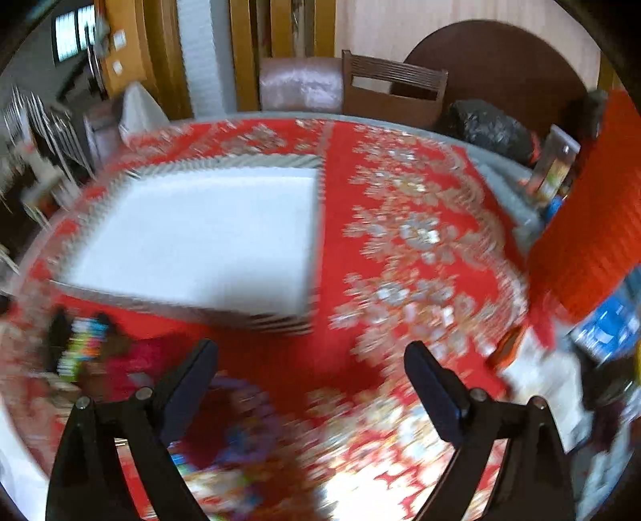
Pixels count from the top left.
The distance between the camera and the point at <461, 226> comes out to 270 millimeters.
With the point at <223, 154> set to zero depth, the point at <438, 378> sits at -308 millimeters.
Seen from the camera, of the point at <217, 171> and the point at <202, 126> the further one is the point at <202, 126>.
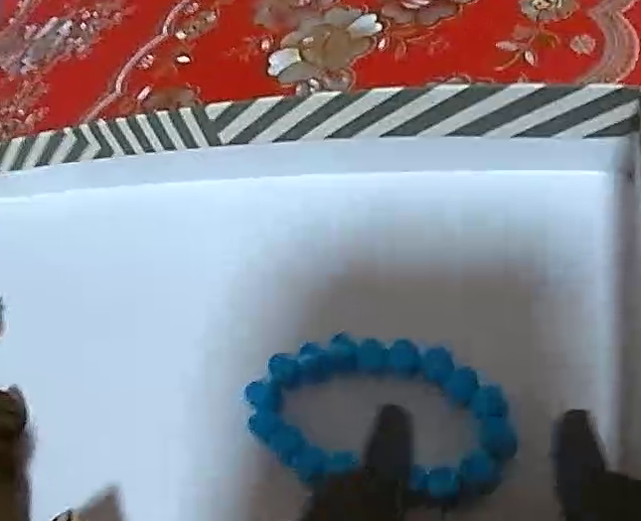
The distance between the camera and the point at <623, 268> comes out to 155 millimeters.
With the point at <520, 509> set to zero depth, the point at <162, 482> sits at 39 millimeters.
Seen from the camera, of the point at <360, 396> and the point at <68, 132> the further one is the point at <68, 132>.
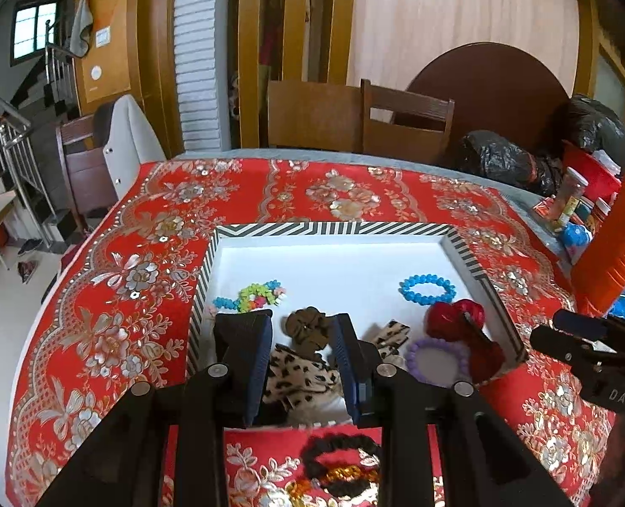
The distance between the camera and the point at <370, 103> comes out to 798 millimeters.
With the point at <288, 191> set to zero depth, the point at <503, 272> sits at -107 millimeters.
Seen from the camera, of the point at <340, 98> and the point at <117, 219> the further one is the point at <340, 98>.
